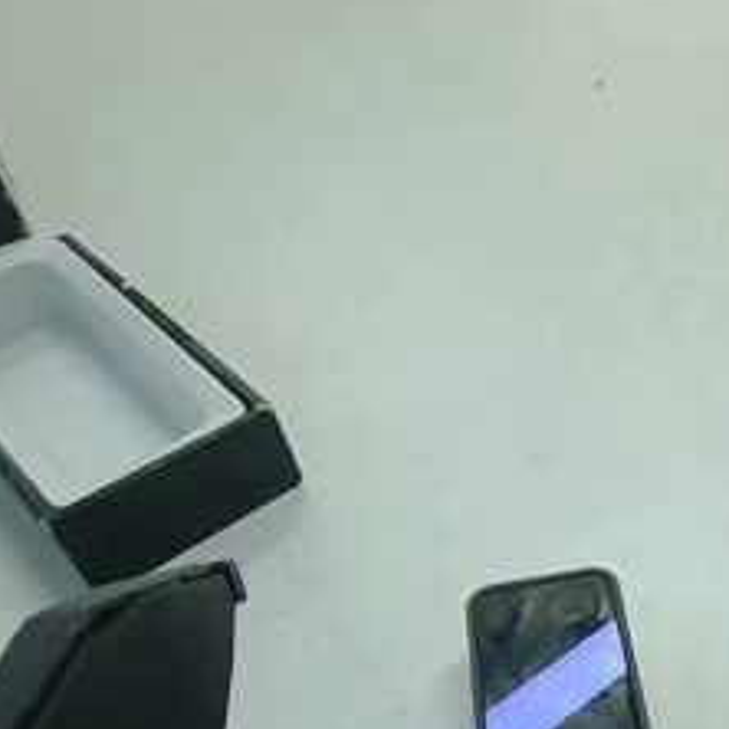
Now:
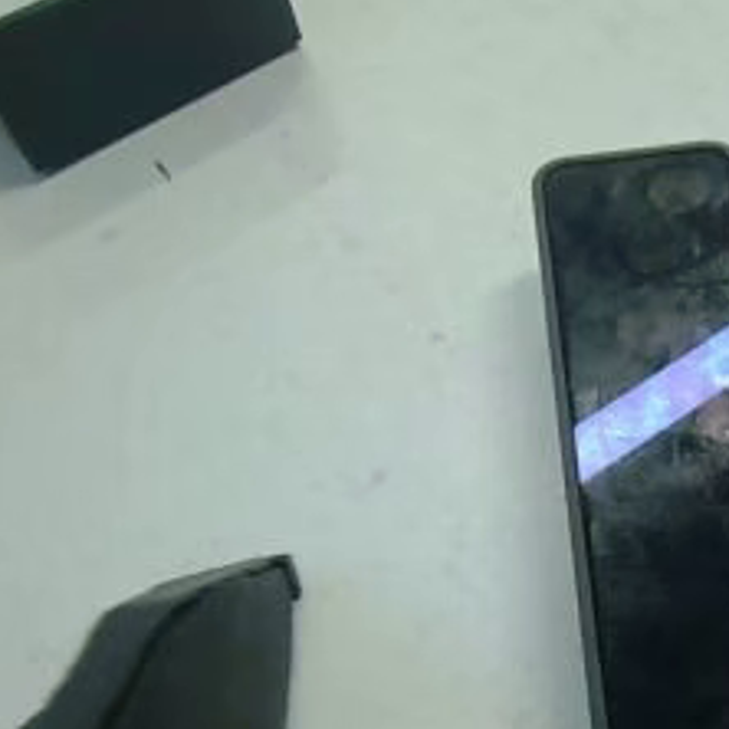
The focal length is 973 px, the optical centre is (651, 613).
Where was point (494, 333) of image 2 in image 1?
[443, 706]
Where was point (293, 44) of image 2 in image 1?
[297, 483]
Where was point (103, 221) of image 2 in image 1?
hidden
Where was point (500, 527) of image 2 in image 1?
out of view
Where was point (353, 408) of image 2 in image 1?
out of view
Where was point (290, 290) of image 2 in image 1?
[288, 680]
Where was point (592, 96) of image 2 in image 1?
[518, 514]
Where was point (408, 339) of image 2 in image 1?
[378, 715]
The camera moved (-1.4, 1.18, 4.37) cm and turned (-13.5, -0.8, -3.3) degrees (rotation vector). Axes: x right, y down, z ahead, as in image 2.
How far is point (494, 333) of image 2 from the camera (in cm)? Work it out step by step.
Same point in image 1: (443, 706)
Lens distortion: small
Without the rotation = (443, 706) rotated by (13.5, 0.8, 3.3) degrees = (457, 464)
Disparity in y = 464 - 333 = 131 px
Pixels from centre = 464 - 613 = -149 px
Depth = (focal length · move down - pixels from centre · move ahead) / disparity = (973 · 1.18 - (-149) · 4.37) / 131 = (1148.14 - (-651.13)) / 131 = 1799.27 / 131 = 13.7 cm
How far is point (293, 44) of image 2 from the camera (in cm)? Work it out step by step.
Same point in image 1: (297, 483)
Lens distortion: small
Without the rotation = (297, 483) rotated by (13.5, 0.8, 3.3) degrees = (305, 217)
Disparity in y = 217 - 44 = 173 px
Pixels from centre = 217 - 613 = -396 px
Depth = (focal length · move down - pixels from centre · move ahead) / disparity = (973 · 1.18 - (-396) · 4.37) / 173 = (1148.14 - (-1730.52)) / 173 = 2878.66 / 173 = 16.6 cm
